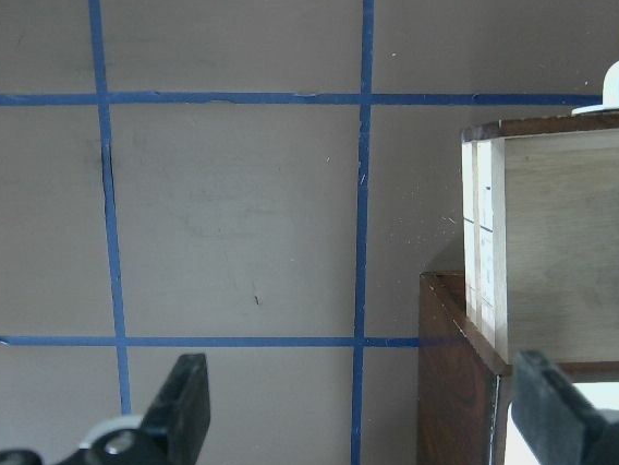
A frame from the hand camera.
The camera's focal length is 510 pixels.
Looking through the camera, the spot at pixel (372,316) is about 506 mm away.
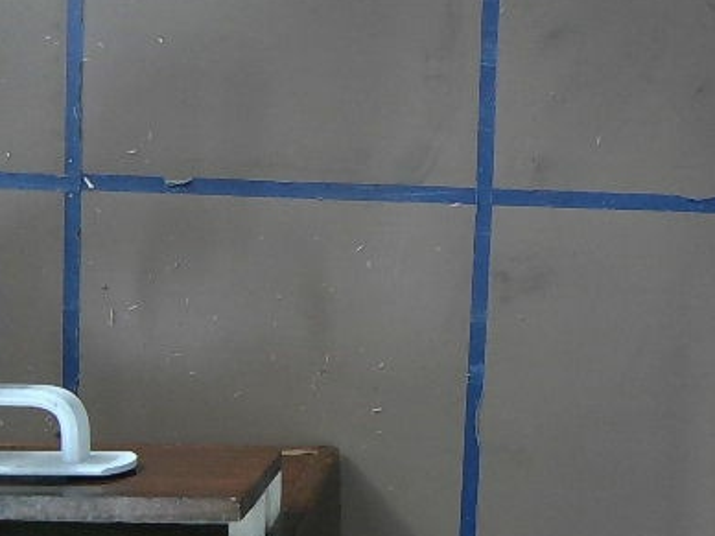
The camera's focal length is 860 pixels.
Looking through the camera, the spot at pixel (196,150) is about 520 mm away.
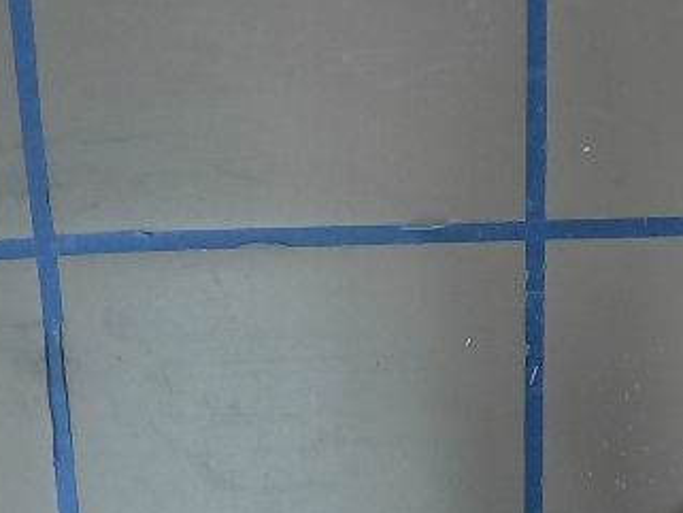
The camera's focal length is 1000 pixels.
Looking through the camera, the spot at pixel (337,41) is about 478 mm away.
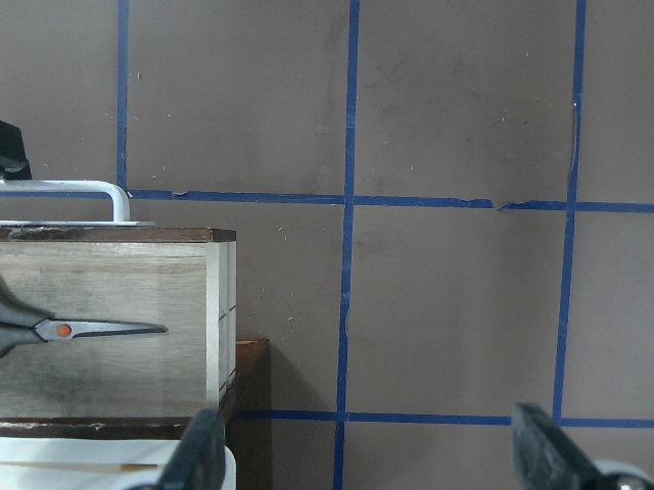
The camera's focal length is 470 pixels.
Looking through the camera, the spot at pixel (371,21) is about 495 mm away.
